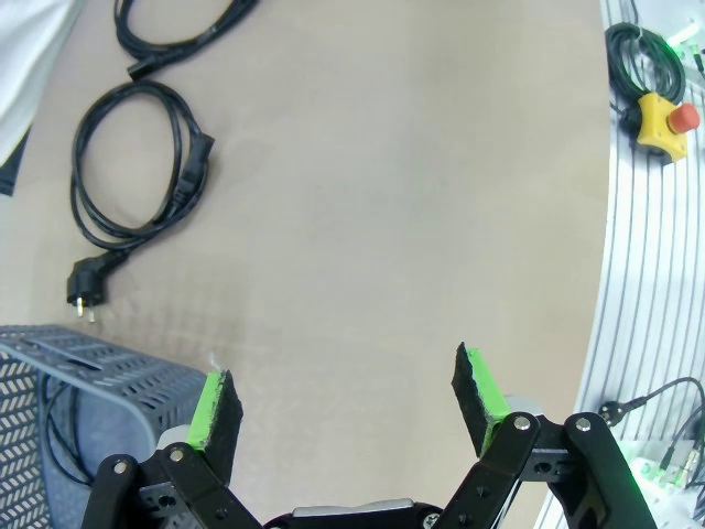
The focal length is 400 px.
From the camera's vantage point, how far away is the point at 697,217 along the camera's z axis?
0.45 metres

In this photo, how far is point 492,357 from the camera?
0.31 meters

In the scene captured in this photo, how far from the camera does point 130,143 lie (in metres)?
0.32

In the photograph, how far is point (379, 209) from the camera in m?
0.31

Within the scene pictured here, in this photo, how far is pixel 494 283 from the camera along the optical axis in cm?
30.9

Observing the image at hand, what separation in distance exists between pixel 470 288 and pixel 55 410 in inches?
16.34

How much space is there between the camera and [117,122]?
0.32m

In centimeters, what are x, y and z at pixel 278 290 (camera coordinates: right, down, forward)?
(-5.9, 1.6, 31.2)

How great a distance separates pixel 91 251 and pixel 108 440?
17.9 centimetres

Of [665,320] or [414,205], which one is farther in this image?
[665,320]

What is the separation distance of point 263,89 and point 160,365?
248mm

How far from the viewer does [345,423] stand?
307mm

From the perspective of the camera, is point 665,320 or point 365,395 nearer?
point 365,395

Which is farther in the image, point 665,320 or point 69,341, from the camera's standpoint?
point 665,320

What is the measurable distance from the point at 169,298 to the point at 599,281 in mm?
373

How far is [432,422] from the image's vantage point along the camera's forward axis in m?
0.31

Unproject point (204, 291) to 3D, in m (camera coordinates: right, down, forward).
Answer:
(-0.122, 0.017, 0.312)
